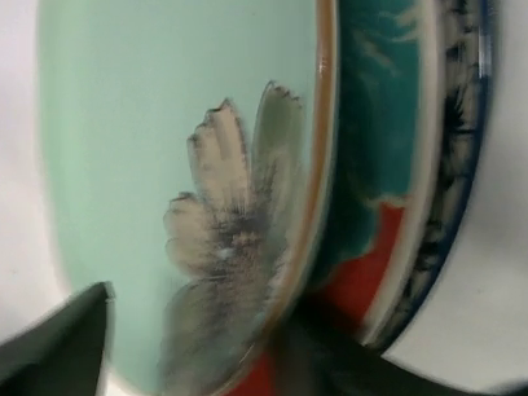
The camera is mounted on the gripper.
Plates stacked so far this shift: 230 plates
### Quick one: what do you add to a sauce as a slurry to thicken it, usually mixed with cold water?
Cornstarch

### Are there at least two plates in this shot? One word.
Yes

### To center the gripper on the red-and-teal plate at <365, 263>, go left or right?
Right

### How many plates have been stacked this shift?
230 plates have been stacked so far this shift.

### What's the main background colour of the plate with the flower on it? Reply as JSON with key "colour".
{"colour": "light green"}

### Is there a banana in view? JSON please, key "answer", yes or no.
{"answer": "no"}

